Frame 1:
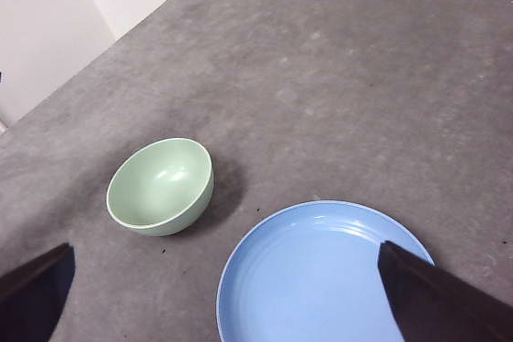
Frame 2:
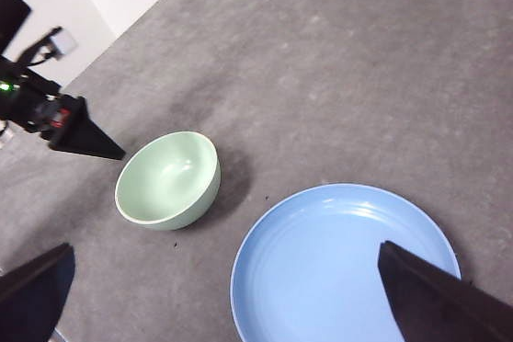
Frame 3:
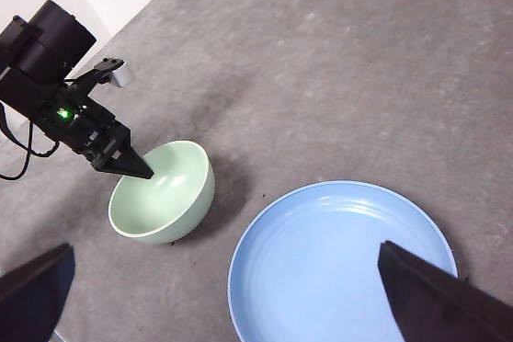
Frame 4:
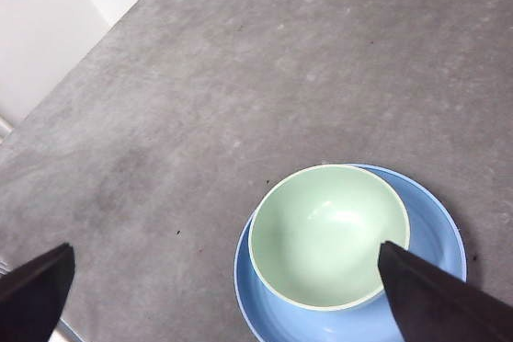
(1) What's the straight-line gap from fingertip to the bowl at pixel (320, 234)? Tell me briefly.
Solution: 30.8 cm from the fingertips.
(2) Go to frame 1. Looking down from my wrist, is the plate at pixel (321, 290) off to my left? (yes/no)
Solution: no
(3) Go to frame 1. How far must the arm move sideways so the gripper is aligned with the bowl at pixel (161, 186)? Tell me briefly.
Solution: About 8.8 cm to the left, I think.
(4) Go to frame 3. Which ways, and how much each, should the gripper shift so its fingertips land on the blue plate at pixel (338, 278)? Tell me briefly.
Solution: 10.5 cm to the right, 17.6 cm down and 21.8 cm forward from the fingertips.
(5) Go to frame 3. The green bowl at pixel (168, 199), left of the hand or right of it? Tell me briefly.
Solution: I'd say left.
